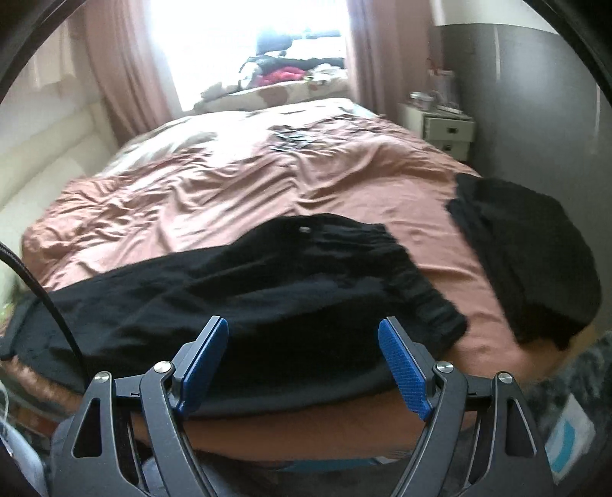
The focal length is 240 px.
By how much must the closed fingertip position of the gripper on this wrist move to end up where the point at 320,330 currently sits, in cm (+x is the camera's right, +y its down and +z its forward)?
(1.6, 3.3, 9.5)

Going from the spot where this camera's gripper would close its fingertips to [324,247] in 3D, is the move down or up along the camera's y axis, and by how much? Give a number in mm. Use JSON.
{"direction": "up", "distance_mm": 49}

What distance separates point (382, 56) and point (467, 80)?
631 millimetres

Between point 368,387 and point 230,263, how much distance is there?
22.6 cm

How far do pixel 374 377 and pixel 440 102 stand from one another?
6.231 feet

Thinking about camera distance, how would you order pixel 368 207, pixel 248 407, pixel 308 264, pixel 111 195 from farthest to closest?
1. pixel 111 195
2. pixel 368 207
3. pixel 308 264
4. pixel 248 407

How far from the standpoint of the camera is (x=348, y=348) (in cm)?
21.8

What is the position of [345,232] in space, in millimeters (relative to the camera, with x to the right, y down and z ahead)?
(57, -33, 323)

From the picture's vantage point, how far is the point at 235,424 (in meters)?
0.194

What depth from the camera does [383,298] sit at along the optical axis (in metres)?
0.245

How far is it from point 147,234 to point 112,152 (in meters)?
1.168

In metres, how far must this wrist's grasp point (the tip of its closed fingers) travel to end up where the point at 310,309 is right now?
0.101

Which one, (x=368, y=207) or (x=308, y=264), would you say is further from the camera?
(x=368, y=207)

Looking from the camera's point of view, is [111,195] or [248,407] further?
[111,195]

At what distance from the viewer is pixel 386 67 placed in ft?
4.243

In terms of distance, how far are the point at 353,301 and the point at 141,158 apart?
3.671 ft

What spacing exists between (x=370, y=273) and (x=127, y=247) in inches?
20.81

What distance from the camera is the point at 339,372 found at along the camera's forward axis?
20.6 cm

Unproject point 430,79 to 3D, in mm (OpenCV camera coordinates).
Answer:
(975, -1354, 1299)

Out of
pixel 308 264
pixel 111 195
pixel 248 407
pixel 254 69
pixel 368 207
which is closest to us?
pixel 248 407

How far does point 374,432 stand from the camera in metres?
0.176

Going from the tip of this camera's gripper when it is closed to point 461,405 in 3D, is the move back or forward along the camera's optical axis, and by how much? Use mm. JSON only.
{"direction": "back", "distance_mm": 79}

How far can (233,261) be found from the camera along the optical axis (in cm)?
31.5

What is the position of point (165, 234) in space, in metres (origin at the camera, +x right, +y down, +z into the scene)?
(-0.305, -0.050, 0.480)

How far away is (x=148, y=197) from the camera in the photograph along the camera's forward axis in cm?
63.2

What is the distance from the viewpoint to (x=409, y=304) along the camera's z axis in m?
0.246
